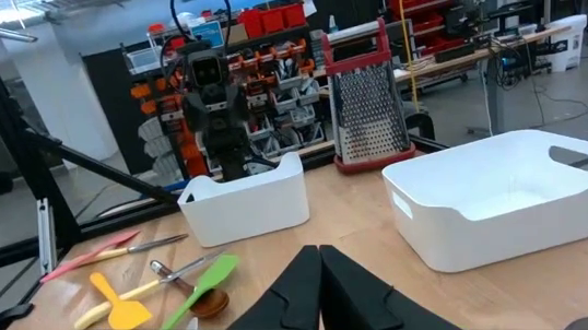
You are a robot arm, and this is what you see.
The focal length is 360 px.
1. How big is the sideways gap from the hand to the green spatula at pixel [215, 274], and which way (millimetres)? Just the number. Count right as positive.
-92
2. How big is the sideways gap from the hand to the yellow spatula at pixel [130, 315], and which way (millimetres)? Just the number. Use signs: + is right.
-179
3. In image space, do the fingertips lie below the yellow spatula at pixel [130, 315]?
no
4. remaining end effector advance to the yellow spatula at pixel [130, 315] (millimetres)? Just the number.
227
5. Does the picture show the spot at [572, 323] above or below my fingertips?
below
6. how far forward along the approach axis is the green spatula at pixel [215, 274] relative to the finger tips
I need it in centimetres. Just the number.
28.2
